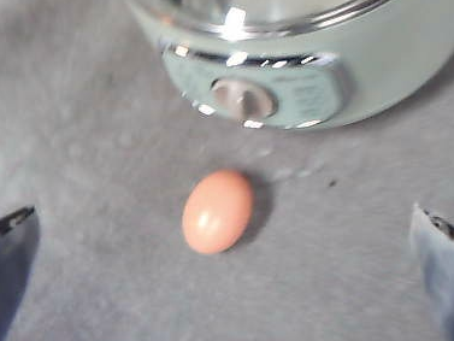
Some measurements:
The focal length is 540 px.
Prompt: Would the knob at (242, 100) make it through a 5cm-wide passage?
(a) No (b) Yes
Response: b

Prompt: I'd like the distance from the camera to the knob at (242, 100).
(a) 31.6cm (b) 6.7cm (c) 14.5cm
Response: a

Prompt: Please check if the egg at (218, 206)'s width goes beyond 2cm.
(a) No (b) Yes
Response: b

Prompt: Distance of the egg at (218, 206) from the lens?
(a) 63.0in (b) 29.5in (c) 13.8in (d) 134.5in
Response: c

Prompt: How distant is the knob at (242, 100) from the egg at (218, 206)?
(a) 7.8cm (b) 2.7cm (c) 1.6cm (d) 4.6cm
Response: a

